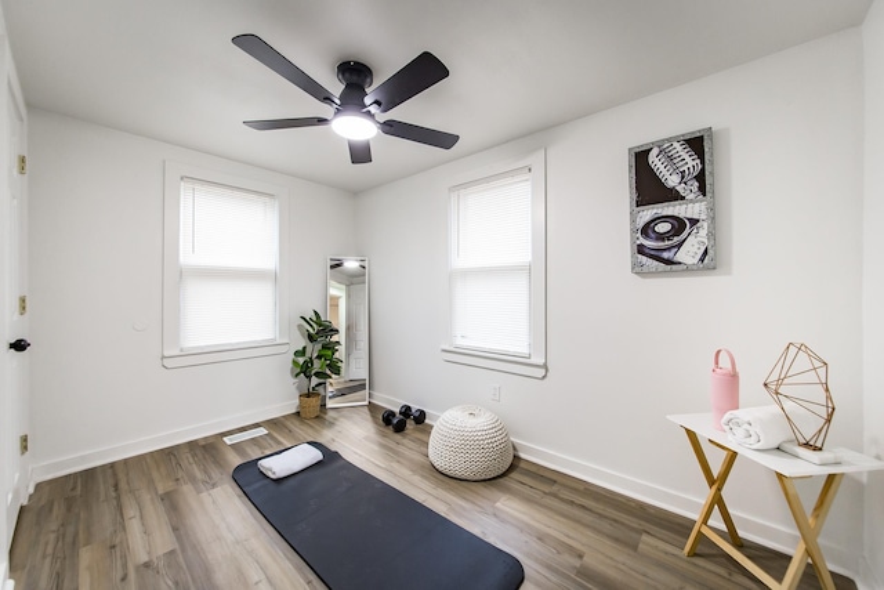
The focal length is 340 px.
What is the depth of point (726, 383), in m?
1.57
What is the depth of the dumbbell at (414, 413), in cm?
336.5
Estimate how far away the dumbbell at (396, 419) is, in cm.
320.1
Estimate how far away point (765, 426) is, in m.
1.39
